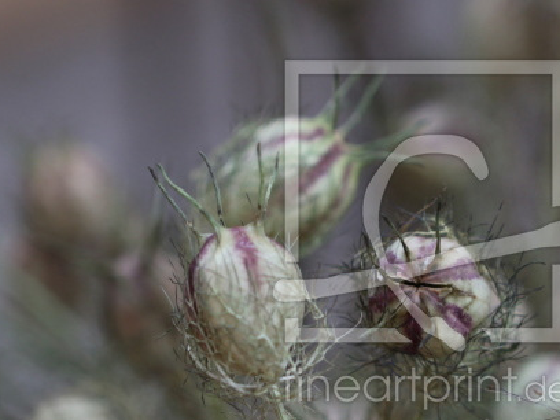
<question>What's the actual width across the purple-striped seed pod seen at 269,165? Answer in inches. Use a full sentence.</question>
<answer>Width-wise, the purple-striped seed pod seen at 269,165 comes in at 0.8 inches.</answer>
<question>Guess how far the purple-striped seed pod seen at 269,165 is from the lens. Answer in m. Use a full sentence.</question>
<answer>The range from the camera to the purple-striped seed pod seen at 269,165 is 0.247 metres.</answer>
